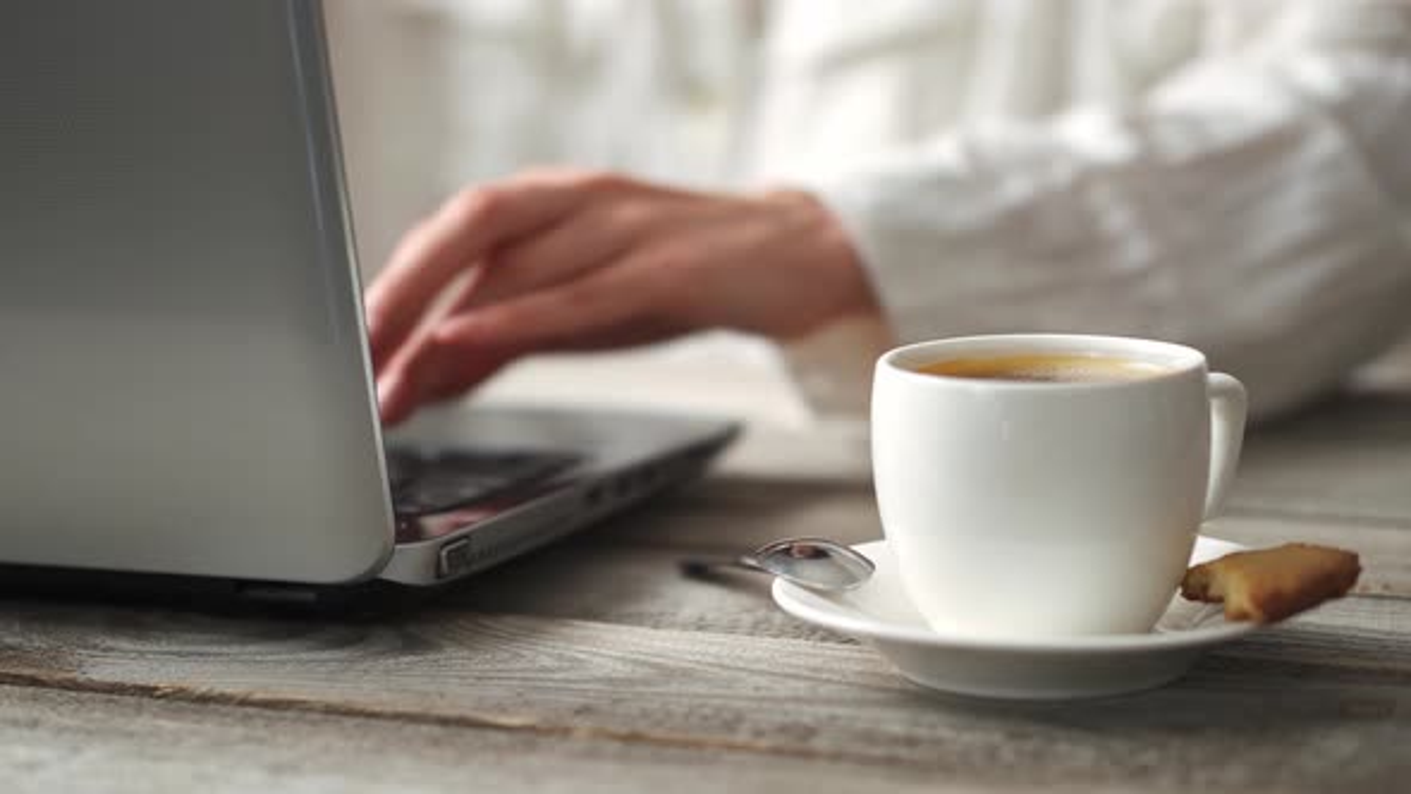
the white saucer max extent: 12.3 cm
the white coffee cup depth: 64.0 cm
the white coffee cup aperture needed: 9.2 cm
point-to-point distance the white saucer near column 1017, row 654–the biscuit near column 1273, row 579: 7.4 cm
